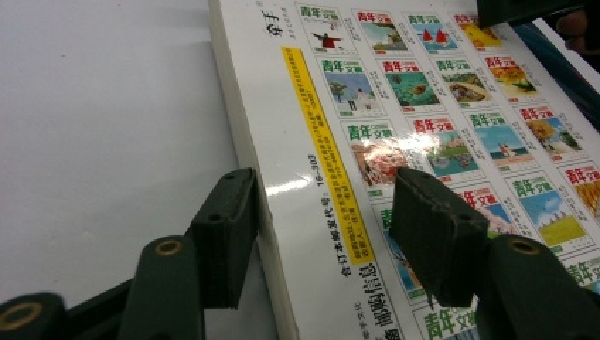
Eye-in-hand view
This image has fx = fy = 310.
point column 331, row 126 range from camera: 4 inches
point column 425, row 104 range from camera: 5 inches
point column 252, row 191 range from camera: 3 inches
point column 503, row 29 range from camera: 8 inches
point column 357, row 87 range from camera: 5 inches
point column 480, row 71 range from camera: 7 inches
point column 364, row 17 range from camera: 6 inches
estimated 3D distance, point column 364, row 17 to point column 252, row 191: 5 inches
